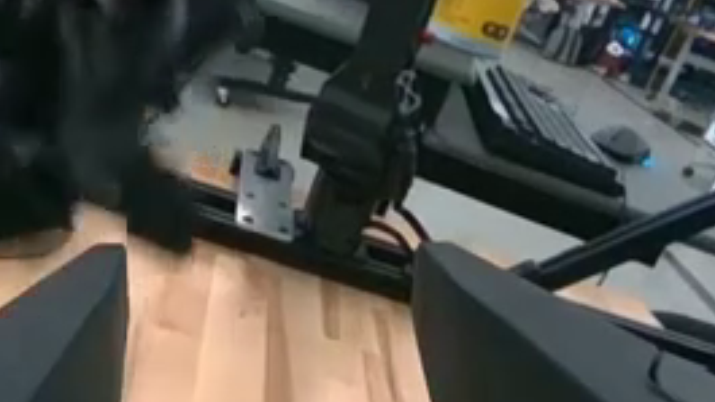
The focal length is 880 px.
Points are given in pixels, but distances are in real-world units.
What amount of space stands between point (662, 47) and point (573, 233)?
13.574 feet

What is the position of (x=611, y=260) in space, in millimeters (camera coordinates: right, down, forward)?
(195, 45, 740)

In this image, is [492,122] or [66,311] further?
[492,122]

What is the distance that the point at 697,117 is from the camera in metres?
4.724

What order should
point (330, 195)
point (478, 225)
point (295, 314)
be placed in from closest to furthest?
1. point (295, 314)
2. point (330, 195)
3. point (478, 225)

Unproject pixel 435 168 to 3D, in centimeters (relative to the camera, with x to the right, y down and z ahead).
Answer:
(8.4, -3.8, 101.8)

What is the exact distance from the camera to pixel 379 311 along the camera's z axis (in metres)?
0.714

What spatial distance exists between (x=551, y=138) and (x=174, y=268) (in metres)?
0.558

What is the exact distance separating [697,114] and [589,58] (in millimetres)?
595

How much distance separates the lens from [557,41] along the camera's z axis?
193.62 inches

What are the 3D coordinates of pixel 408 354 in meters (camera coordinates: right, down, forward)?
(0.034, 0.111, 0.668)

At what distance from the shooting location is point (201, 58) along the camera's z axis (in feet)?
1.237

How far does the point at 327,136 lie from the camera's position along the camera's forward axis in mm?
688

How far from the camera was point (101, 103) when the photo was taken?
11.80 inches

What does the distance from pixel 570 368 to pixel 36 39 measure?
0.946 ft

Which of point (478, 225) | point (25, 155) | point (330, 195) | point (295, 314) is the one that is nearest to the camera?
point (25, 155)

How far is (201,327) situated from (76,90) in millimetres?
297

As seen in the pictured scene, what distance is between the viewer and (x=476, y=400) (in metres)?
0.093

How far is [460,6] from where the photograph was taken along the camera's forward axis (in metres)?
1.108

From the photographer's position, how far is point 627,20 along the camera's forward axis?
15.938 feet

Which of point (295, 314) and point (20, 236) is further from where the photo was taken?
point (295, 314)

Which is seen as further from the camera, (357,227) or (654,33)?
(654,33)

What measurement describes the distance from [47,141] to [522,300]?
0.256 metres
